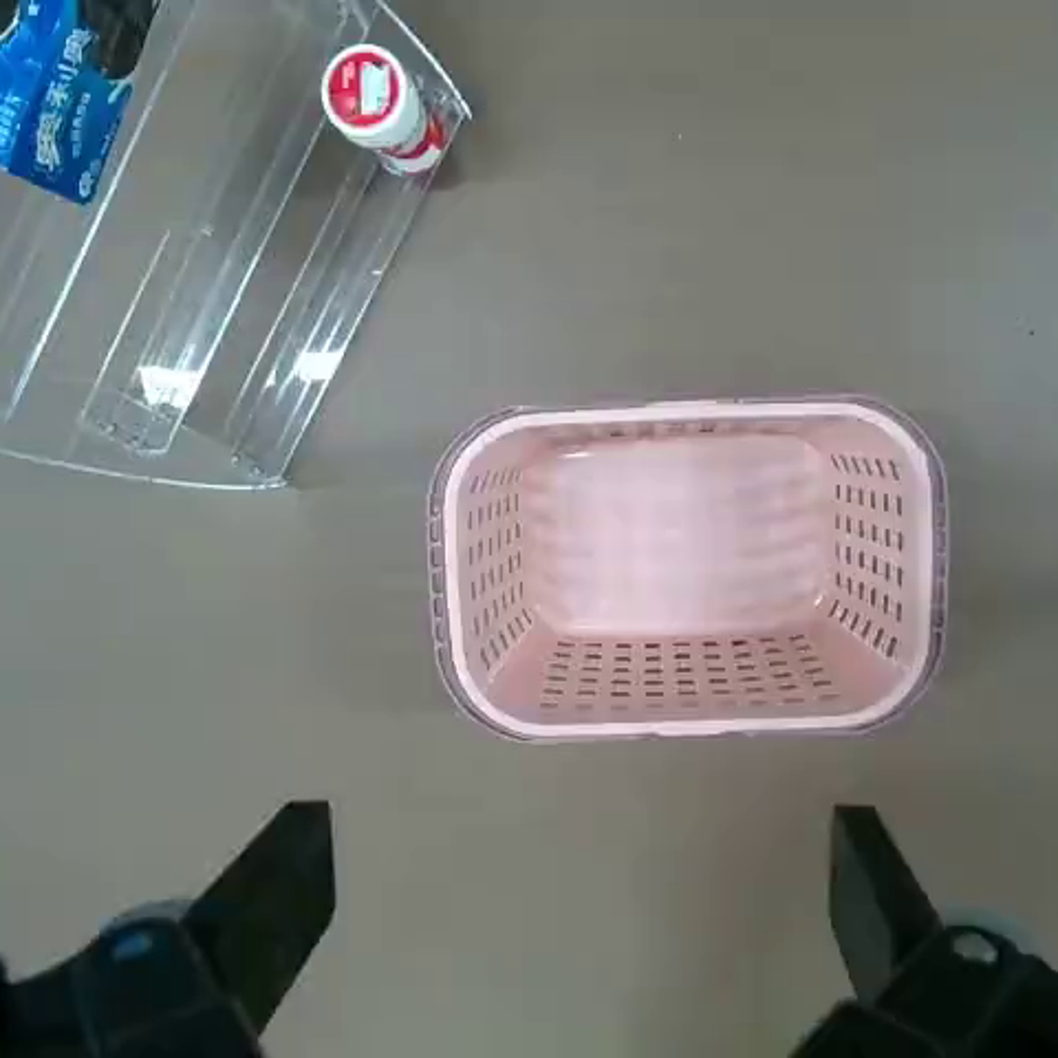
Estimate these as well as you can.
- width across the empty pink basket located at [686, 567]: 19.9 cm
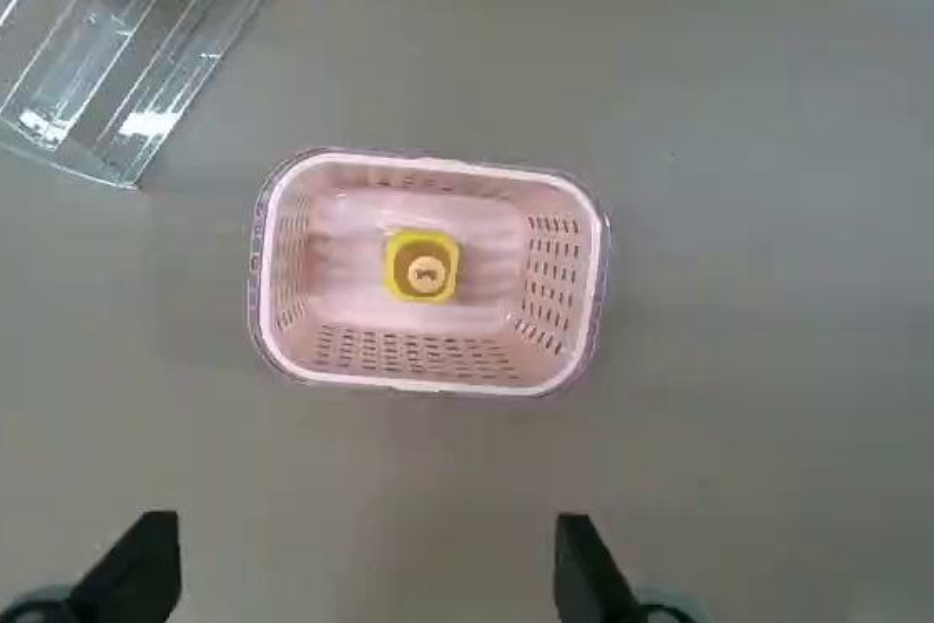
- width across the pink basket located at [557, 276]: 19.9 cm
